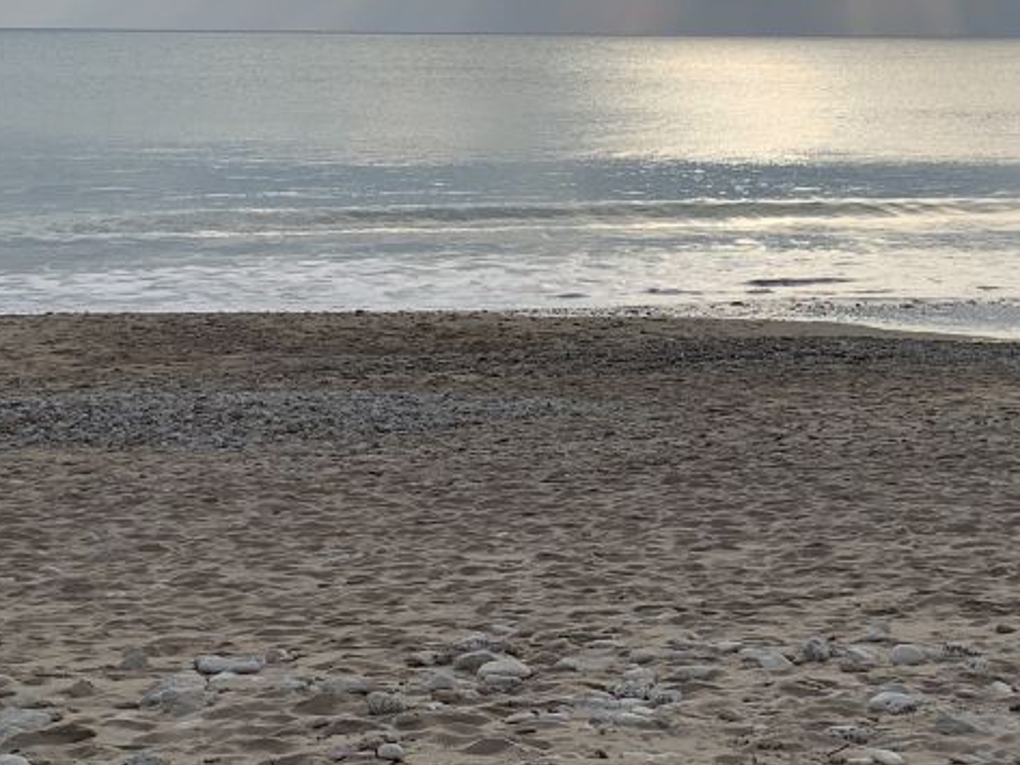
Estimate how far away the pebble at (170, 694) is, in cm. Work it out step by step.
Edges: (141, 699), (208, 687)
True size ~ 34.2 cm
Size in the image = sqrt((208 - 141)**2 + (699 - 687)**2) = 68 px
Focal length ~ 1580 px
Distance = focal length * true size / size in the image = 1580 * 34.2 / 68 = 794.6 cm
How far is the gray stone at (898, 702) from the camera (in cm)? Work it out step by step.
Edges: (867, 700), (921, 704)
True size ~ 26.1 cm
Size in the image = sqrt((921 - 867)**2 + (704 - 700)**2) = 54 px
Distance = focal length * true size / size in the image = 1580 * 26.1 / 54 = 763.7 cm
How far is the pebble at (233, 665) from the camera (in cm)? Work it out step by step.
Edges: (194, 665), (265, 665)
True size ~ 38.2 cm
Size in the image = 265 - 194 = 71 px
Distance = focal length * true size / size in the image = 1580 * 38.2 / 71 = 850.1 cm
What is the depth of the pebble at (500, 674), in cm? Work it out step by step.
Edges: (478, 679), (528, 665)
True size ~ 27.1 cm
Size in the image = sqrt((528 - 478)**2 + (679 - 665)**2) = 52 px
Distance = focal length * true size / size in the image = 1580 * 27.1 / 52 = 823.4 cm
